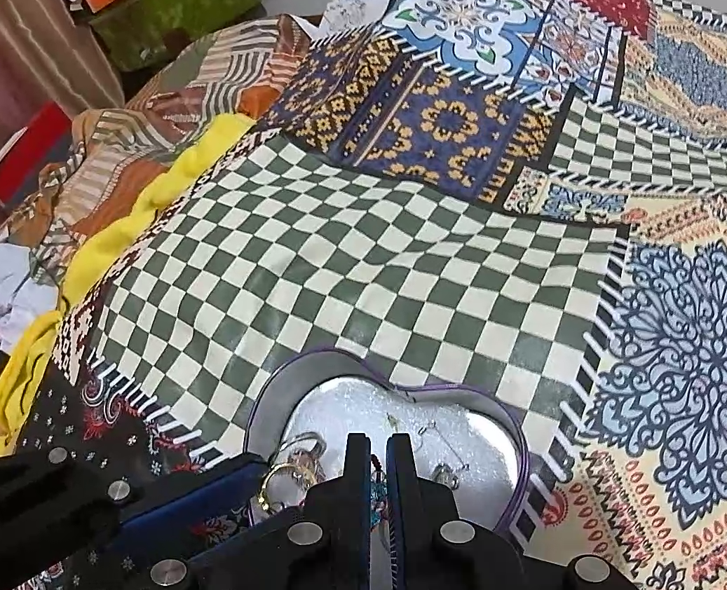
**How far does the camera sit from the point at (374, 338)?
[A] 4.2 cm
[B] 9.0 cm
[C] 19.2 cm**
C

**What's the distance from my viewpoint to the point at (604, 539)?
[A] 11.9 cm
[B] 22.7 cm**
A

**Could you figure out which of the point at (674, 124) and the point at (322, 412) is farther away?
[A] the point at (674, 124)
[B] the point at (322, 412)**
A

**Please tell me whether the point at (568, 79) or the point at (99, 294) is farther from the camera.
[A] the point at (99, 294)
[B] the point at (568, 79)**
B

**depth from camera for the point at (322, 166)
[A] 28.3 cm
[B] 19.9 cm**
A

